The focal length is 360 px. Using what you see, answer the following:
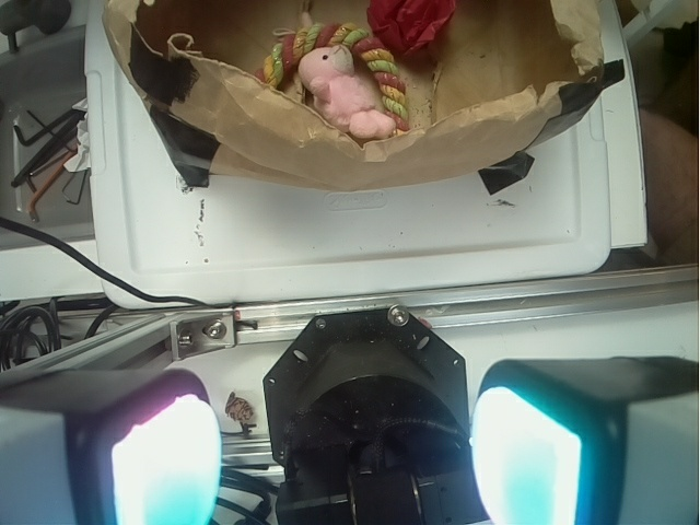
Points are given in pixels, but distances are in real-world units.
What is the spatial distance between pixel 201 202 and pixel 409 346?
0.633 ft

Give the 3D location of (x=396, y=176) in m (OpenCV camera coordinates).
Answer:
(0.032, -0.046, 0.183)

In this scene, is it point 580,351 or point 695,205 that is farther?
point 695,205

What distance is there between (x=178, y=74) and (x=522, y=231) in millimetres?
259

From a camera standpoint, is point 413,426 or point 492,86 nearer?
point 413,426

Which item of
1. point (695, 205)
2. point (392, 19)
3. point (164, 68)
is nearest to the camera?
point (164, 68)

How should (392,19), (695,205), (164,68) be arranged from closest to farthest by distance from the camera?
(164,68) → (392,19) → (695,205)

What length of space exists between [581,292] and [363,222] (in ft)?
0.603

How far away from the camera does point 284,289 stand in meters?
0.279

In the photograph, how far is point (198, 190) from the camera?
0.277 m

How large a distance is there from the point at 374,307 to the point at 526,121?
16.3cm

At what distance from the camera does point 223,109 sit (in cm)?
15.9

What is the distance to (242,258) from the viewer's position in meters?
0.278

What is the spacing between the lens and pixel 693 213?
426mm

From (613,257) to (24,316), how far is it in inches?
20.19

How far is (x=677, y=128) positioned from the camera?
45.4 centimetres

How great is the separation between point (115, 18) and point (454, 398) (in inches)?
12.23

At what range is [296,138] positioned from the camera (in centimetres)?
15.3

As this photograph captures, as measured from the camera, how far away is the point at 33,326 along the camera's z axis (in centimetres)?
30.5

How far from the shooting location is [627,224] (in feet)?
0.938

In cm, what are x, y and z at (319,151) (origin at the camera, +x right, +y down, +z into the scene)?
(-0.5, -5.0, 15.6)

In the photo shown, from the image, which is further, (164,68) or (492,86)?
(492,86)

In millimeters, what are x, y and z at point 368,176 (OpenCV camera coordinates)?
(17, -43, 170)
